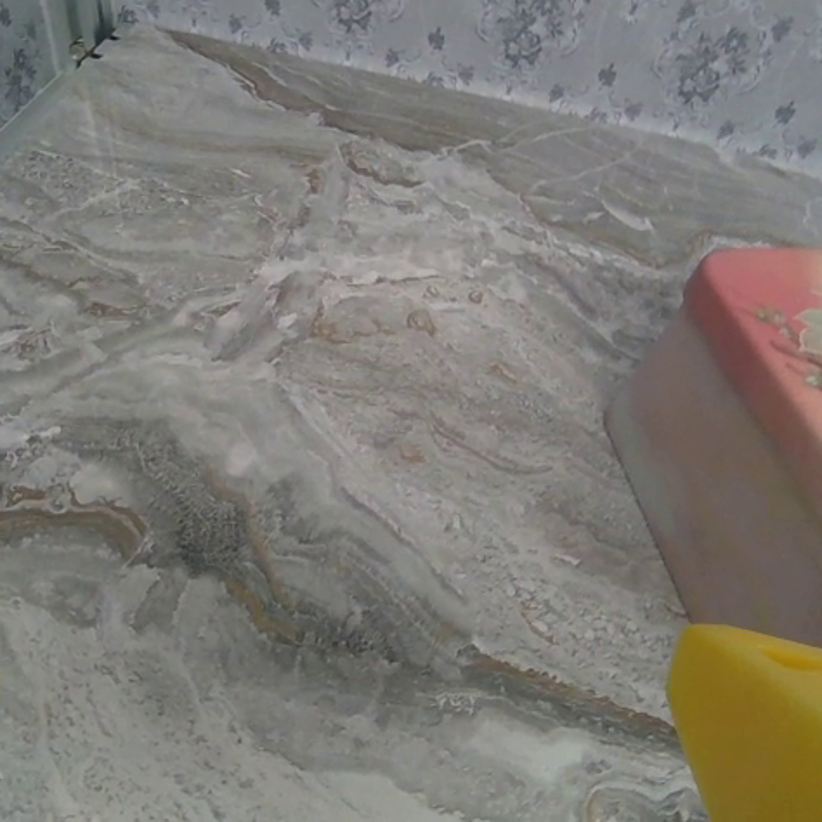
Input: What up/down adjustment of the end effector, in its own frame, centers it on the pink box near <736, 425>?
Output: down: 2.2 cm
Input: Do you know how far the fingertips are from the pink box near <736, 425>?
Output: 17.3 cm
